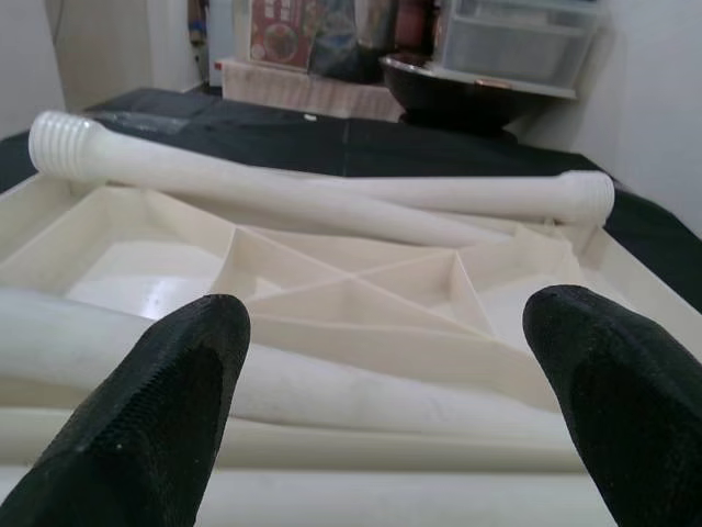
From this vantage point, how far off is the surface at [377, 189]? In meters, please.

Roughly 0.407 m.

Camera distance of the surface at [350, 103]? In meters, please.

Somewhere near 1.189 m.

Straight-line distance, the surface at [81, 240] to the surface at [350, 103]? In meters, please.

approx 0.977 m

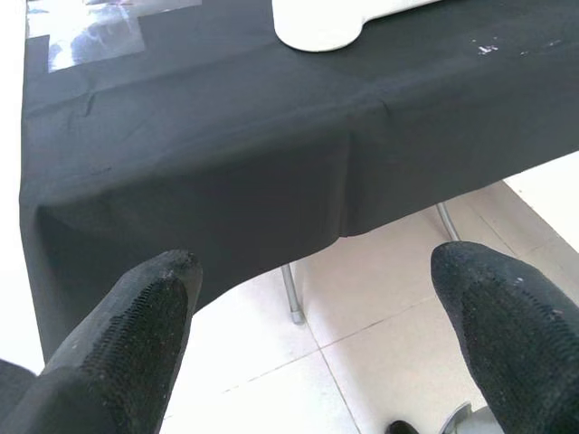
From this vantage point, how far off is the surface at [396, 391]? In meters, please.

Roughly 0.808 m.

Camera distance of the surface at [128, 161]? In meters, please.

Somewhere near 0.258 m.

Straight-line distance, the surface at [393, 130] to the surface at [395, 418]? In meters, please.

approx 0.693 m

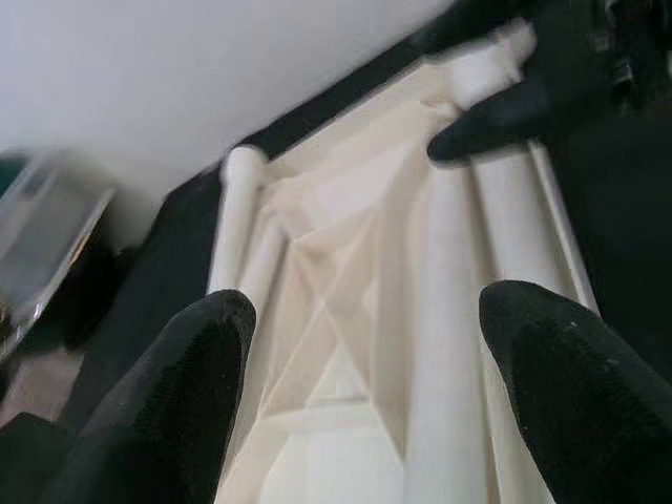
From this vantage point, how far off is the surface at [592, 397]? In meters, please.

Roughly 0.065 m.

Camera distance of the surface at [276, 111]? In meters, please.

Somewhere near 0.703 m.

Straight-line distance, the surface at [276, 111] to the surface at [499, 106]? In meters, please.

approx 0.608 m

